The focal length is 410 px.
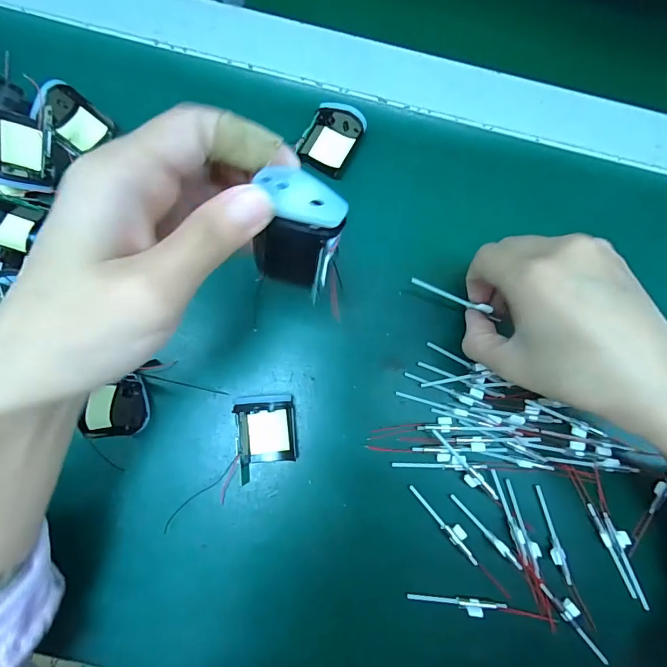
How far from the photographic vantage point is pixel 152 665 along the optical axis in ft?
0.788

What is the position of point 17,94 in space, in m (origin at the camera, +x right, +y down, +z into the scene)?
(-0.208, -0.157, 0.270)

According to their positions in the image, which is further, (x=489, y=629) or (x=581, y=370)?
(x=489, y=629)

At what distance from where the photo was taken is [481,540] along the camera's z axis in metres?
0.256

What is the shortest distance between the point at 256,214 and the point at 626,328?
0.554ft

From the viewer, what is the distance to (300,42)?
0.303 metres

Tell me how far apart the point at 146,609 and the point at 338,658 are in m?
0.120

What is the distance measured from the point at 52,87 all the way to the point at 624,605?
49.4 cm

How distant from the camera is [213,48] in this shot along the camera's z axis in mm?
300

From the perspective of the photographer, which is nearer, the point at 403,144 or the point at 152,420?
the point at 152,420

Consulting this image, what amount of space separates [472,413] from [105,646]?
260 mm

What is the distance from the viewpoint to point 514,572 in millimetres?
254

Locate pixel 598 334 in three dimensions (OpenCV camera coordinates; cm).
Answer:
(11.8, 0.1, 18.4)

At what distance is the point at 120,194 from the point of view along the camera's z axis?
0.400ft

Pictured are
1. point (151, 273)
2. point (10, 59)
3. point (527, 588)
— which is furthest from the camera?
point (10, 59)

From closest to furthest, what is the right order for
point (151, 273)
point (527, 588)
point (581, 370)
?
1. point (151, 273)
2. point (581, 370)
3. point (527, 588)

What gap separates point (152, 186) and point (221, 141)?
0.033 metres

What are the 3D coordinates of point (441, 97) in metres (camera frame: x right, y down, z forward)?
(0.079, -0.172, 0.300)

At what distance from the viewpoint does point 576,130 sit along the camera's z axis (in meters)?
0.301

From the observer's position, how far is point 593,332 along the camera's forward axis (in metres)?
0.184

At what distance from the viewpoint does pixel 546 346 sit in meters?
0.197

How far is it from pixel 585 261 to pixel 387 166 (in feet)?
0.509

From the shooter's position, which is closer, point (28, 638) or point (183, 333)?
point (28, 638)
